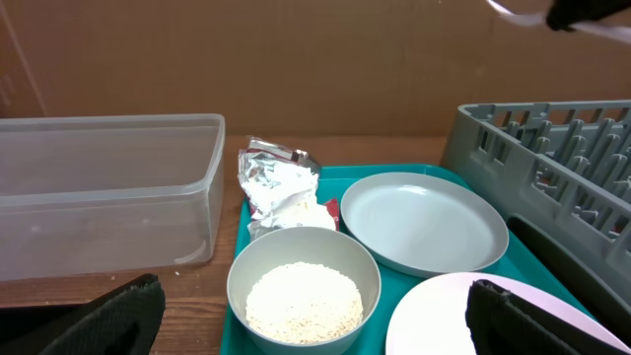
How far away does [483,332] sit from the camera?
87mm

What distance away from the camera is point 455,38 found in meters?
0.553

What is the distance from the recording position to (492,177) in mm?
403

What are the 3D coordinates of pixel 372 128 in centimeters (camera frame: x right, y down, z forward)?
(10.7, -9.8, 62.5)

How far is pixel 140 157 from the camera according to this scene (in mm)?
417

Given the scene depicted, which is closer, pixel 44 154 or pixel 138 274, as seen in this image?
pixel 138 274

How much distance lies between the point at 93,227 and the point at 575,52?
0.775 meters

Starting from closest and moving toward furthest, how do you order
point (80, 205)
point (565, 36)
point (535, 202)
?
1. point (80, 205)
2. point (535, 202)
3. point (565, 36)

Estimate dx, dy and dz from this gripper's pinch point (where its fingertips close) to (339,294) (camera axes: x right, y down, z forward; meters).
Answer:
(0.020, 0.065, 0.179)

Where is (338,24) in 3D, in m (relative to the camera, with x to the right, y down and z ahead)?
(0.036, -0.258, 0.533)

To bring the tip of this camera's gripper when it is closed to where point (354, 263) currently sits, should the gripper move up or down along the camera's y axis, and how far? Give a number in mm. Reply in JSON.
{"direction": "down", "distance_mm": 42}

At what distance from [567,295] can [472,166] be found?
196mm

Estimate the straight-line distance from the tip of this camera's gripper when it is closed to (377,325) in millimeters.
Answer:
200

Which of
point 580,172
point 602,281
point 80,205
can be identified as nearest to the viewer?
point 80,205

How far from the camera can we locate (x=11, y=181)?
404 mm

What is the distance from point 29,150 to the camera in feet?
1.283

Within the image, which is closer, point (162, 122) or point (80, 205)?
point (80, 205)

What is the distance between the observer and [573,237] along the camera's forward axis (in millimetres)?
304

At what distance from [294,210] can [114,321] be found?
270 mm

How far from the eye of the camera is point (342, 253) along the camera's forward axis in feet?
0.961

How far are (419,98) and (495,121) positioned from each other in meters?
0.149

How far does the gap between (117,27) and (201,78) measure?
0.151 meters

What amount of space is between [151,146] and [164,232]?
0.171 metres

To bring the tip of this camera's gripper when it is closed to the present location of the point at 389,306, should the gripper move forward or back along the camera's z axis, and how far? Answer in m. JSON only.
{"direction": "forward", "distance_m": 0.190}

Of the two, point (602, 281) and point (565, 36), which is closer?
point (602, 281)

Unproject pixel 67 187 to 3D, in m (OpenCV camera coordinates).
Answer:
(-0.331, 0.012, 0.419)

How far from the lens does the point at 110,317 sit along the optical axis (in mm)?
71
